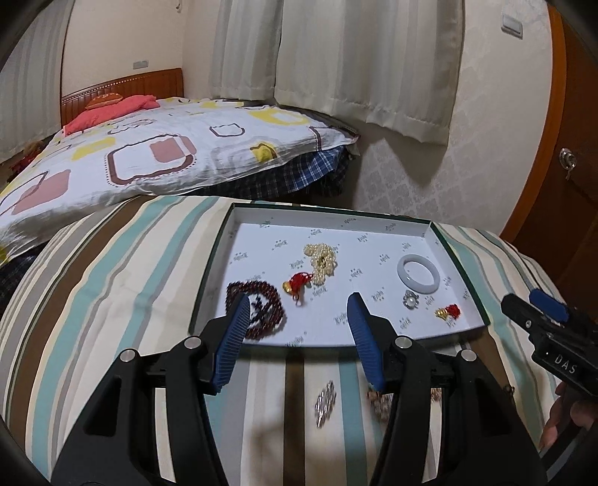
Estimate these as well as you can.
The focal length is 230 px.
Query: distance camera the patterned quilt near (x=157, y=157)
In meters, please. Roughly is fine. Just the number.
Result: 0.51
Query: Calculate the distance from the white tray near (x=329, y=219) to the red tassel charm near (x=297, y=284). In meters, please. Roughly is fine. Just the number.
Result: 0.13
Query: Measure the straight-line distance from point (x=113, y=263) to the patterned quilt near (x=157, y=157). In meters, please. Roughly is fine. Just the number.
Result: 0.38
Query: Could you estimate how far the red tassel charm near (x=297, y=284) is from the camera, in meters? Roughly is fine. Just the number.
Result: 0.25
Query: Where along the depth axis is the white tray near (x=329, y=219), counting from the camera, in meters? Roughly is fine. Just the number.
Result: 0.35
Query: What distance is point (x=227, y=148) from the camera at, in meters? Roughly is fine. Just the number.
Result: 0.62
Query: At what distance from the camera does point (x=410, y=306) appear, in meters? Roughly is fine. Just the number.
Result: 0.25
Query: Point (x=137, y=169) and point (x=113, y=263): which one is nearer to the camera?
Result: point (x=113, y=263)
